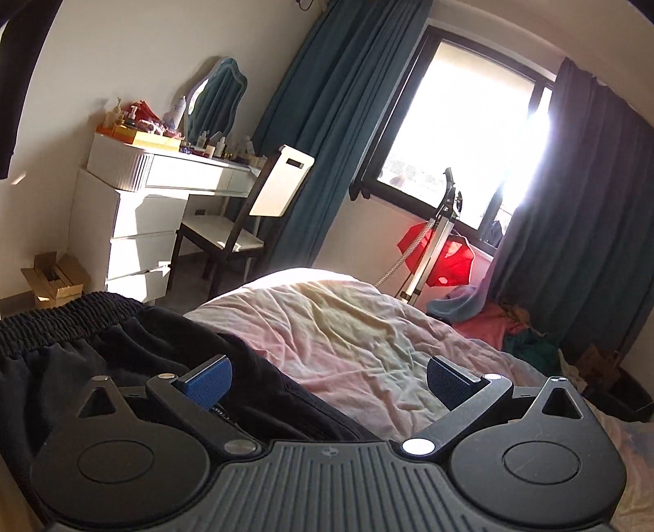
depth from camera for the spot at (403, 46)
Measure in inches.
I'd say 60.7 inches.

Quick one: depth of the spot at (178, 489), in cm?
The depth is 4.4 centimeters.

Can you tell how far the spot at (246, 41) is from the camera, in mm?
Depth: 1295 millimeters.

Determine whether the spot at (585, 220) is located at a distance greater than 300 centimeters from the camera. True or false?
False

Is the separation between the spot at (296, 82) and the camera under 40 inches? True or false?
False

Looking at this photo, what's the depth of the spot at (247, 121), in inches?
Its depth is about 69.5 inches.

